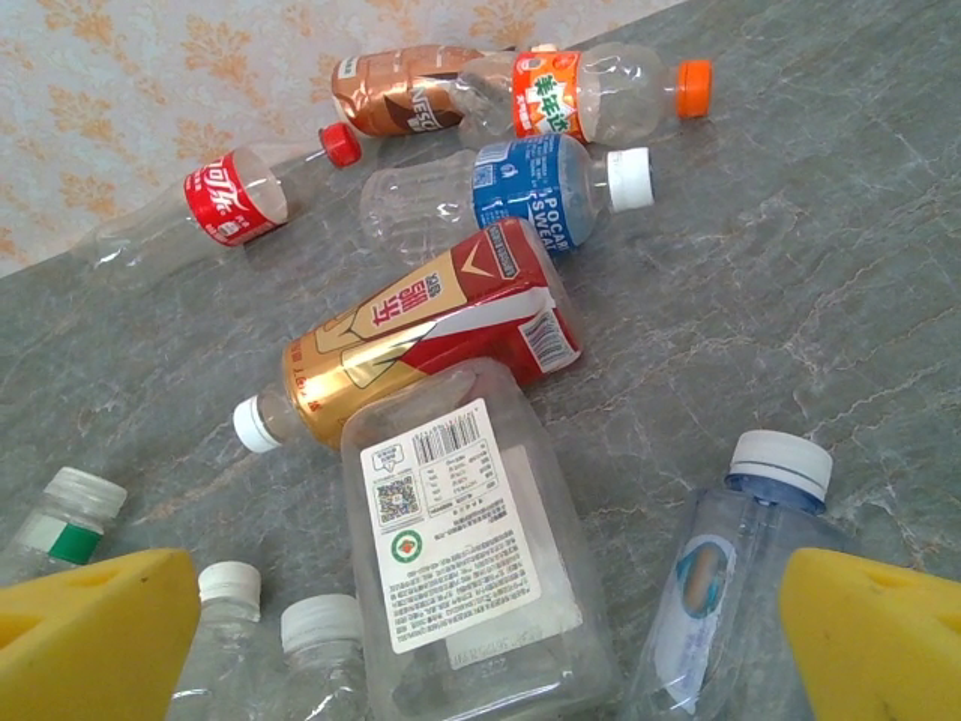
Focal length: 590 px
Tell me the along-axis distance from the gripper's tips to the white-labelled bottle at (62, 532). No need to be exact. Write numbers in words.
one hundred eighty-two millimetres

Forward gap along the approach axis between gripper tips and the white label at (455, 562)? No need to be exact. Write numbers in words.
ninety-three millimetres

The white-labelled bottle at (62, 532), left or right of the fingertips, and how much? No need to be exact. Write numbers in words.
left by two hundred forty millimetres

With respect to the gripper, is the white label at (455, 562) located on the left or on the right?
left

